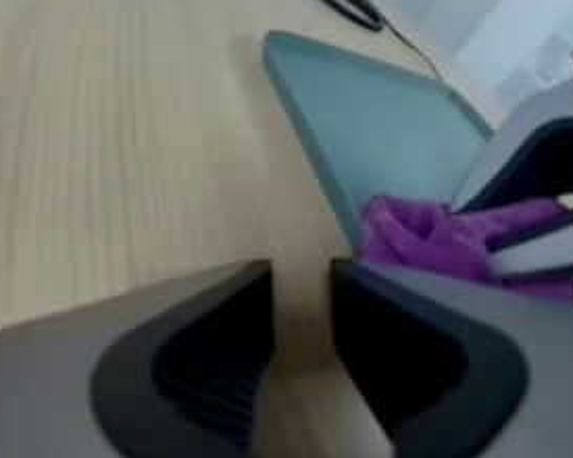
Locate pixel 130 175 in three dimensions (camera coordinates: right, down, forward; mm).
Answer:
(-58, -17, 109)

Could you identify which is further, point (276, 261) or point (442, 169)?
point (442, 169)

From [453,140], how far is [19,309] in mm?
357

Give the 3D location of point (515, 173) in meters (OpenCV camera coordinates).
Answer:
(0.114, -0.019, 0.139)

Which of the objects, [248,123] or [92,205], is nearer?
[92,205]

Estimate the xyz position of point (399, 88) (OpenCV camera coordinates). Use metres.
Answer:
(0.127, -0.147, 0.311)

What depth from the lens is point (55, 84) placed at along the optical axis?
0.342 feet

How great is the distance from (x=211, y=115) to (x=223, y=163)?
0.030 metres

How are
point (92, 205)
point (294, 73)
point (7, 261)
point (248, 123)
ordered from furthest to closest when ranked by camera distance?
1. point (294, 73)
2. point (248, 123)
3. point (92, 205)
4. point (7, 261)

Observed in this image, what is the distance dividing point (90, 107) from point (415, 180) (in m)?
0.209

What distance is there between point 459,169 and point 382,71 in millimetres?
132

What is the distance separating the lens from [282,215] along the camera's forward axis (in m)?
0.139

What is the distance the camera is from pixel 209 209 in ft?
0.398

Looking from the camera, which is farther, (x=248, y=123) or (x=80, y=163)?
(x=248, y=123)

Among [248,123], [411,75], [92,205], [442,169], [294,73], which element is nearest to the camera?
[92,205]

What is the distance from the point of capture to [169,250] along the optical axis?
105 millimetres

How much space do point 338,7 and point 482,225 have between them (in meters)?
0.389

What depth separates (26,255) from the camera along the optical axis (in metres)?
0.079

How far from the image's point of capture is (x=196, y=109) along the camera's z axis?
14.2cm

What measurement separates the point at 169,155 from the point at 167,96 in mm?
37

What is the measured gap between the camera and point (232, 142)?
0.473ft

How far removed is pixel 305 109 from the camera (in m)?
0.195

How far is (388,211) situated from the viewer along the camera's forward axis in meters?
0.140
